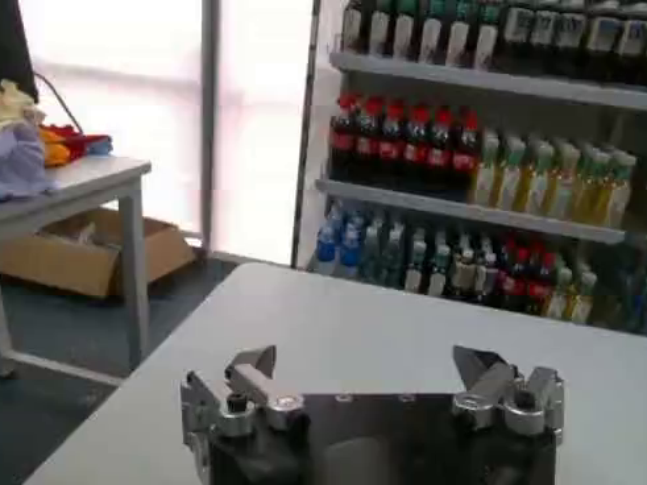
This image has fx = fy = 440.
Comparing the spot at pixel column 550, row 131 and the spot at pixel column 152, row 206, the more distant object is the spot at pixel column 152, row 206.
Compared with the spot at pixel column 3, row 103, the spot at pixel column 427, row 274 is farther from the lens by 0.51 meters.
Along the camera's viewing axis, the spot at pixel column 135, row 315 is 1.16 meters out.
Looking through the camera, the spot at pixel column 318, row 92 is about 1.20 meters away.
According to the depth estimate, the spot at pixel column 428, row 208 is 1.26 meters from the camera.
